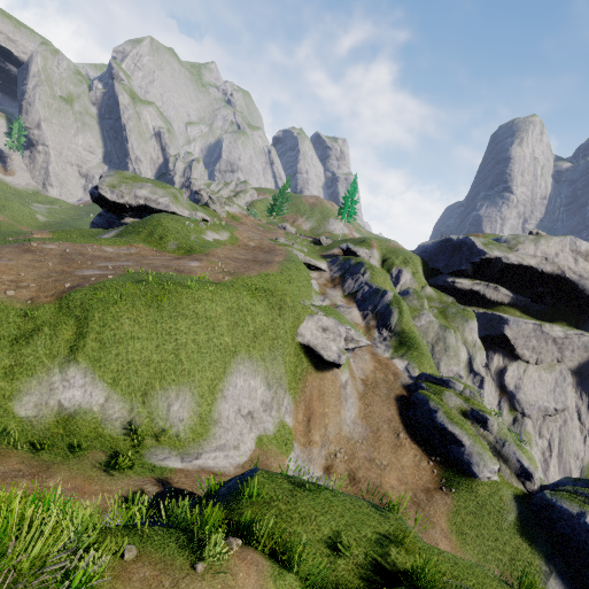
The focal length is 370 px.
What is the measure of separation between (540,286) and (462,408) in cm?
3985

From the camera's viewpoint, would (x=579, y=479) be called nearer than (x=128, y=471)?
No

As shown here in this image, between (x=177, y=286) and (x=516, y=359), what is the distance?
49281 mm

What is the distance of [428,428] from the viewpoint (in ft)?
70.8

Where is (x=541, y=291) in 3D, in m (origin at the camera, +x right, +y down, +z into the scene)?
(36.25, -0.40, 53.02)

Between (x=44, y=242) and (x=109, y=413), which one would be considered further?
(x=44, y=242)

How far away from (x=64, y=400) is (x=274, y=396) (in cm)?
924

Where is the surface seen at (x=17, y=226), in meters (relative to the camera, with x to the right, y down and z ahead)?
(-46.15, -11.06, 63.92)

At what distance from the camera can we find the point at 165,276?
2001cm

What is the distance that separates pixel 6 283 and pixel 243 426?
41.6ft

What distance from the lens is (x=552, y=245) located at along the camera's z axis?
171 ft

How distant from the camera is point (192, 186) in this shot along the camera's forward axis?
8132cm

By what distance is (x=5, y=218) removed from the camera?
211 feet

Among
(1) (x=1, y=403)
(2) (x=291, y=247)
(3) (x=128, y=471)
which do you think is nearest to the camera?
(3) (x=128, y=471)

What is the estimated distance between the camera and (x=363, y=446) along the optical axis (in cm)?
2024

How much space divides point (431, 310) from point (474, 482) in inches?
1214

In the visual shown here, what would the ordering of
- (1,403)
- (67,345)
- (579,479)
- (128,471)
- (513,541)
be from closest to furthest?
(128,471) < (1,403) < (67,345) < (513,541) < (579,479)

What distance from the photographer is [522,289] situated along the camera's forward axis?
5395cm

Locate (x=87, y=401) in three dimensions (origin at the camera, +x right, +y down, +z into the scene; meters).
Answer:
(-7.99, 4.17, 14.20)

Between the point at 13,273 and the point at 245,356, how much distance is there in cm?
1173

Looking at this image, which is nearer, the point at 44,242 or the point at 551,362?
the point at 44,242

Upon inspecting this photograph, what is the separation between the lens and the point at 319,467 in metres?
18.6

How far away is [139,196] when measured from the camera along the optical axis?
1687 inches
